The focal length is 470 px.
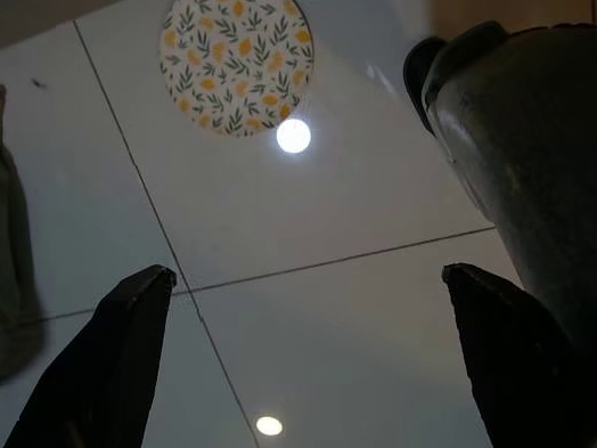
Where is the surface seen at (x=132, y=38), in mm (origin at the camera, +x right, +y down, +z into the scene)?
(-211, -237, 578)

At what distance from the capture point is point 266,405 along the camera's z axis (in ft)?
2.673

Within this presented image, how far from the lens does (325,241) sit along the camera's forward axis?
675 mm

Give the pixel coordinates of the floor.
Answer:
[343, 322]

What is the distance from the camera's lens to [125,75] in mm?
599

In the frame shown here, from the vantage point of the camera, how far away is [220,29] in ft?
1.859

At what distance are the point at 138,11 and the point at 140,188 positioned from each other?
0.776 feet

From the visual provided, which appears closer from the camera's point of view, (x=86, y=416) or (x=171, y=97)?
(x=86, y=416)

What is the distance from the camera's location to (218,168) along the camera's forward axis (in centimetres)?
64.1

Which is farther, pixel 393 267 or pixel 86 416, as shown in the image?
pixel 393 267

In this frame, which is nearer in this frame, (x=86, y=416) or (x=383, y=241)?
(x=86, y=416)

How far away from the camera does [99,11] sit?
1.868ft

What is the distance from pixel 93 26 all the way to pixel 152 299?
59.8 centimetres

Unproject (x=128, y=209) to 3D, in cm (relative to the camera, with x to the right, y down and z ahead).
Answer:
(-25.3, -2.2, 67.9)

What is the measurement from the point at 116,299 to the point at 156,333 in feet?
0.052

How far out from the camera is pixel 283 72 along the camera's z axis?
583 mm

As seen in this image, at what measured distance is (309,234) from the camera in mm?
672

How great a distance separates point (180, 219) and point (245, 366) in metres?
0.281
